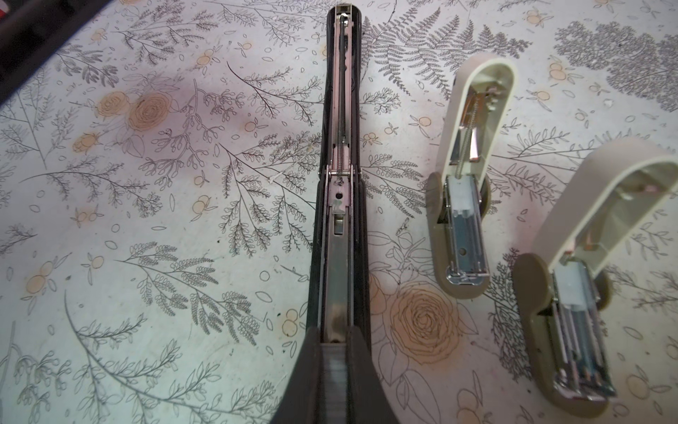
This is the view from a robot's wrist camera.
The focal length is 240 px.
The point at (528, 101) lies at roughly 17.4 centimetres from the camera.
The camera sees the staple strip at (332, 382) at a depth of 8.5 centimetres.
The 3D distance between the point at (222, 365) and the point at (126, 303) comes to 7.5 centimetres.
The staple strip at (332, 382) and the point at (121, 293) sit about 15.1 centimetres from each other.
